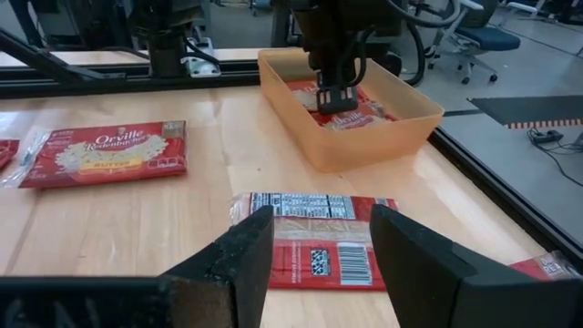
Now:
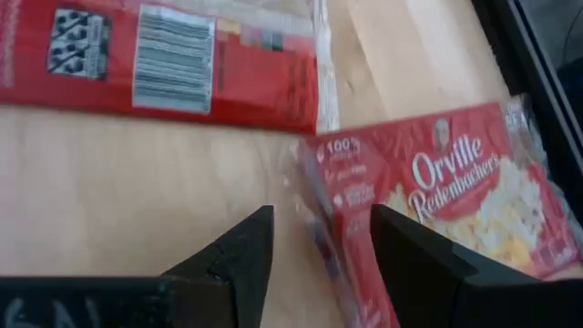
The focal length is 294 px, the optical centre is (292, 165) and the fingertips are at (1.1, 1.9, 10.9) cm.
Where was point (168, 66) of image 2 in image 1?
[352, 266]
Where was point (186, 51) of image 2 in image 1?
[357, 258]
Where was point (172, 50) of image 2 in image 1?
[352, 259]
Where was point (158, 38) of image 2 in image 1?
[346, 255]
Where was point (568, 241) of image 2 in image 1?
out of view
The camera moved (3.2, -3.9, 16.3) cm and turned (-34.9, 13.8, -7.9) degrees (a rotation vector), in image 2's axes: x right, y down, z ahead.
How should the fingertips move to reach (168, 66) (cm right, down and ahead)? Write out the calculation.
Match in image 1: (352, 266)
Lens distortion: small
Without the rotation = (352, 266) rotated by (34.9, -13.8, 7.9) degrees = (277, 83)
Shift in x = 277 - 168 = 109 px
Pixels from centre = 277 - 292 = -15 px
Depth = (focal length * move right - pixels from centre * move ahead) / shift = (294 * 3.2 - (-15) * 16.3) / 109 = (940.8 - (-244.5)) / 109 = 1185.3 / 109 = 10.9 cm
Right of the camera = (x - centre x) * depth / focal length = (168 - 292) * 10.9 / 294 = -4.6 cm
Down from the camera = (y - centre y) * depth / focal length = (66 - 165) * 10.9 / 294 = -3.7 cm
From the fingertips = (right, down, depth) - fingertips = (-4.6, -3.7, 10.9) - (1.1, 1.9, 10.9) = (-5.7, -5.6, 0.0) cm
Would closing now pinch that exact spot? no
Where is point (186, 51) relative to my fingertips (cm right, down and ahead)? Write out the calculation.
Match in image 1: (357, 258)
Lens distortion: small
Without the rotation = (357, 258) rotated by (34.9, -13.8, 7.9) degrees = (283, 76)
Shift in x = 283 - 186 = 97 px
Pixels from centre = 283 - 292 = -9 px
Depth = (focal length * move right - pixels from centre * move ahead) / shift = (294 * 3.2 - (-9) * 16.3) / 97 = (940.8 - (-146.7)) / 97 = 1087.5 / 97 = 11.2 cm
Right of the camera = (x - centre x) * depth / focal length = (186 - 292) * 11.2 / 294 = -4.0 cm
Down from the camera = (y - centre y) * depth / focal length = (51 - 165) * 11.2 / 294 = -4.3 cm
From the fingertips = (right, down, depth) - fingertips = (-4.0, -4.3, 11.2) - (1.1, 1.9, 10.9) = (-5.1, -6.2, 0.3) cm
Would closing now pinch that exact spot? no
